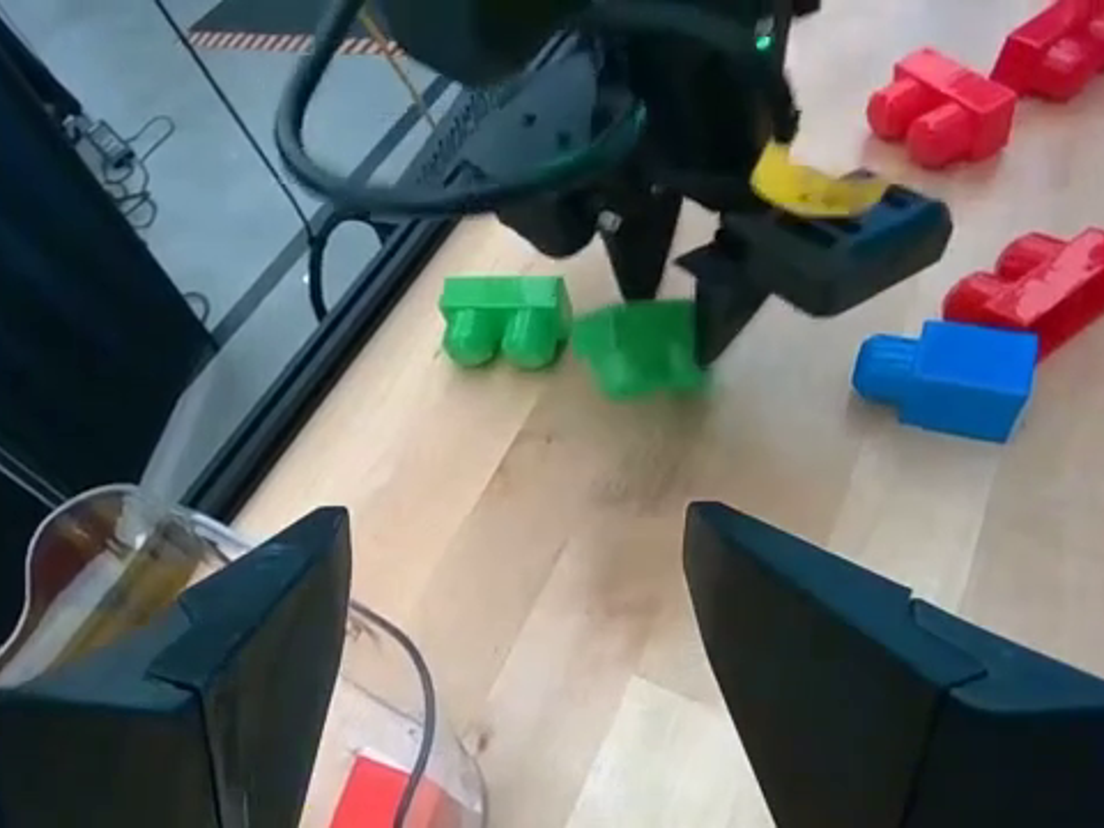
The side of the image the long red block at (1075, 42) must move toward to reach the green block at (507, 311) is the left.
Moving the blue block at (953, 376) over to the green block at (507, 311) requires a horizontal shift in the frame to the left.
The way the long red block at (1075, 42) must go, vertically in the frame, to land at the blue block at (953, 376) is down.
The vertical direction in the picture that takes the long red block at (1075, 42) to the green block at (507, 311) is down.
